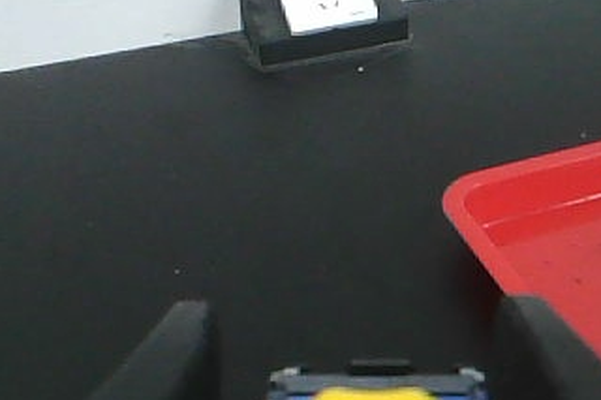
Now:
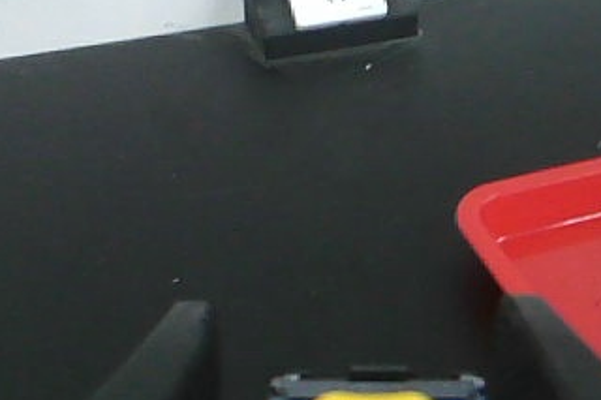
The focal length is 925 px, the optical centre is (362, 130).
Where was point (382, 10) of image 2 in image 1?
[372, 15]
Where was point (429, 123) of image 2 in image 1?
[419, 120]
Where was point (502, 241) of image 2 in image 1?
[487, 227]
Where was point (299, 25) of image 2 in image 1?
[294, 31]
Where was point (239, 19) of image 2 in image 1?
[236, 27]
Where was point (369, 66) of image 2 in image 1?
[361, 69]
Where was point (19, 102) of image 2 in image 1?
[25, 111]
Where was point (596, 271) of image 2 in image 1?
[578, 253]
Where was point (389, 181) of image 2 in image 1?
[381, 175]
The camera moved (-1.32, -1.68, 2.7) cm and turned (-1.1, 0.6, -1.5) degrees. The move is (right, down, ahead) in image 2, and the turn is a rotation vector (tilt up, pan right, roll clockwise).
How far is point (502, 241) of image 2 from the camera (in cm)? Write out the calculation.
In image 1: (487, 227)
Lens distortion: small
With the camera's turn undone = (487, 227) rotated by (1.1, -0.6, 1.5) degrees = (475, 212)
Disparity in y = 212 - 241 = -29 px
Pixels from centre = 212 - 130 = 82 px
Depth = (focal length × move down - pixels from centre × move ahead) / disparity = (925 × (-1.68) - 82 × 2.7) / (-29) = (-1554 - 221.4) / (-29) = -1775.4 / (-29) = 61.2 cm
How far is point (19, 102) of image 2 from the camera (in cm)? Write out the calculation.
In image 1: (25, 111)
Lens distortion: small
With the camera's turn undone = (25, 111) rotated by (1.1, -0.6, 1.5) degrees = (15, 84)
Disparity in y = 84 - 102 = -18 px
Pixels from centre = 84 - 130 = -46 px
Depth = (focal length × move down - pixels from centre × move ahead) / disparity = (925 × (-1.68) - (-46) × 2.7) / (-18) = (-1554 - (-124.2)) / (-18) = -1429.8 / (-18) = 79.4 cm
